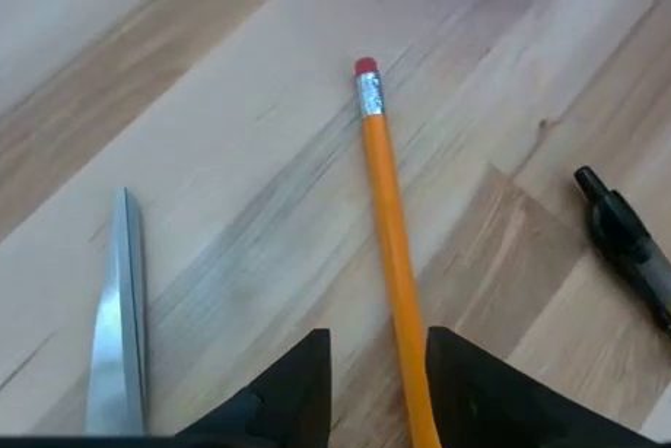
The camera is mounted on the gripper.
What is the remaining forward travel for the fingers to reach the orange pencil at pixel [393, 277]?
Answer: 0.028 metres.
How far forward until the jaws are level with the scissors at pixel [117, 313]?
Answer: 0.016 metres.
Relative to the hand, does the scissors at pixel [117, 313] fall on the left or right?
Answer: Left.
